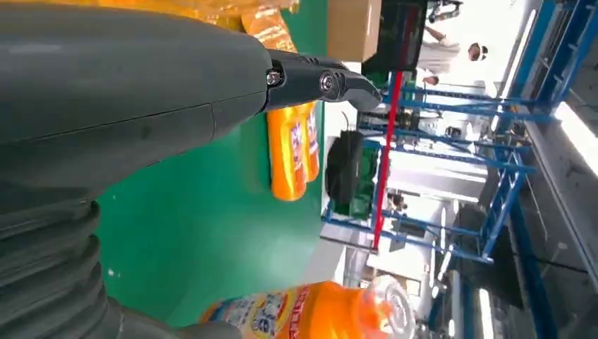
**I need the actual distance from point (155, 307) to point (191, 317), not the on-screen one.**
In the real scene, point (155, 307) and point (191, 317) are separated by 12.0 cm, point to point.

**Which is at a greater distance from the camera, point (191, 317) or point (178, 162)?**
Of point (191, 317) and point (178, 162), the one sitting further away is point (191, 317).

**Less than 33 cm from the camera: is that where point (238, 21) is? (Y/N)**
N

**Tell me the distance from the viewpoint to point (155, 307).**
The distance from the camera to point (155, 307) is 46.6 cm.

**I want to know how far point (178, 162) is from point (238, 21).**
The vector from point (178, 162) to point (238, 21) has a length of 25.0 cm.

